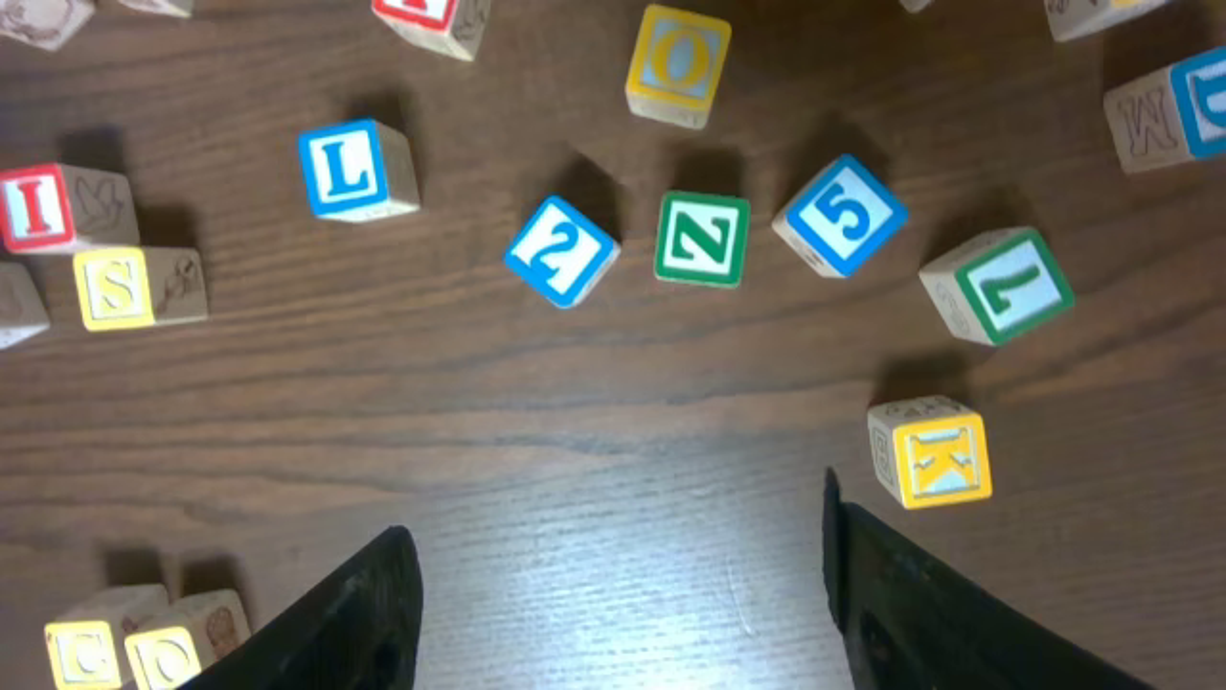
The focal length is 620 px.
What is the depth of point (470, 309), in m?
0.255
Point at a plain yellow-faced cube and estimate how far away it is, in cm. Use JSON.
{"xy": [87, 633], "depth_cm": 25.6}
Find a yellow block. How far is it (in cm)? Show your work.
Pixel: (112, 271)
Opposite edges: (107, 250), (119, 328)
Apparent size = sqrt((119 - 107)**2 + (328 - 250)**2) = 79 px
True size ~ 3.0 cm
Depth = focal length * true size / apparent size = 620 * 3.0 / 79 = 23.5 cm
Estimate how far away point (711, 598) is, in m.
0.258
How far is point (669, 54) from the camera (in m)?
0.207
